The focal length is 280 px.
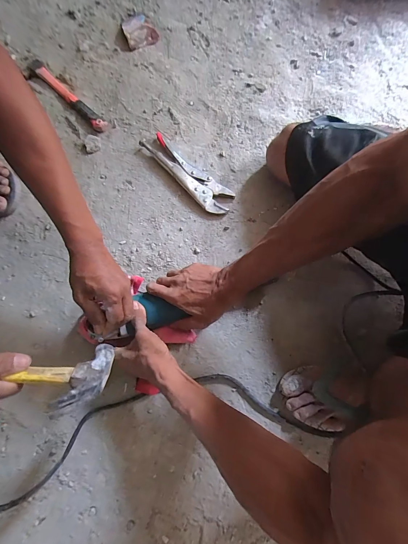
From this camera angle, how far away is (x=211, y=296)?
1.341 ft

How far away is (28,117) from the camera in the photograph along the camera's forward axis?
1.017 ft

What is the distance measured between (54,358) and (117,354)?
0.153m

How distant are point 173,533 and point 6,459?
11.54 inches

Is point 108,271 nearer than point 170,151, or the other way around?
point 108,271

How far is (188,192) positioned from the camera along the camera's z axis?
553 mm

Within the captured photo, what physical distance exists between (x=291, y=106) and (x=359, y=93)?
156mm

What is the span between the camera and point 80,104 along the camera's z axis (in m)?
0.608

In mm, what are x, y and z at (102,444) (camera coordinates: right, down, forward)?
(-165, 281, 453)

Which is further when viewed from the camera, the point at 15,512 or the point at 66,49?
the point at 66,49

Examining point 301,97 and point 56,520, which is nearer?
point 56,520

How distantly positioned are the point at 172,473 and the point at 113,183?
53.7 centimetres

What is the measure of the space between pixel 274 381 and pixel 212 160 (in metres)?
0.445

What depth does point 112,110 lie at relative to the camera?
2.034 feet

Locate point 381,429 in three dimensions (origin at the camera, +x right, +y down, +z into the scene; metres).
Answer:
(0.087, 0.077, 0.137)

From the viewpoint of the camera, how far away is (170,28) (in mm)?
674

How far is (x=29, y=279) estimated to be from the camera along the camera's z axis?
1.752 ft

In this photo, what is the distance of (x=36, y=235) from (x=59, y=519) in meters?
0.483

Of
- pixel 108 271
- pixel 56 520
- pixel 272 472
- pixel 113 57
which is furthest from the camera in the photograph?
pixel 113 57

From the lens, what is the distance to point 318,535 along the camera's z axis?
24.0 centimetres

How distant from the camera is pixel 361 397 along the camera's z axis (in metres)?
0.402

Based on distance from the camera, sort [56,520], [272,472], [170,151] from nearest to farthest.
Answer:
[272,472]
[56,520]
[170,151]

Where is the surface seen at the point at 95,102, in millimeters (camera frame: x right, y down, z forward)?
(-245, -384, 631)
